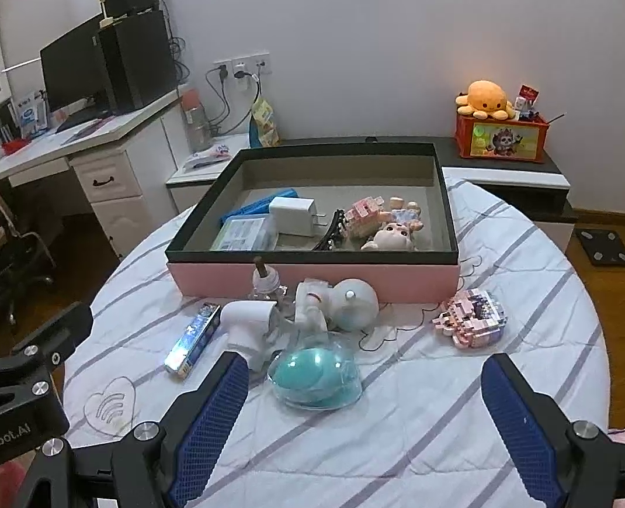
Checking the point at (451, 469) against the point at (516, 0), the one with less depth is the point at (451, 469).
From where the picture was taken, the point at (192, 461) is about 7.2 centimetres away.
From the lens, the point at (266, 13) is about 116.4 centimetres away.
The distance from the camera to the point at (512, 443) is 7.6 centimetres.
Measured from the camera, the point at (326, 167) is 49.6 centimetres away.
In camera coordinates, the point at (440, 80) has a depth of 120.7 centimetres.
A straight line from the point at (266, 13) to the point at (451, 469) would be 147.1 centimetres long.
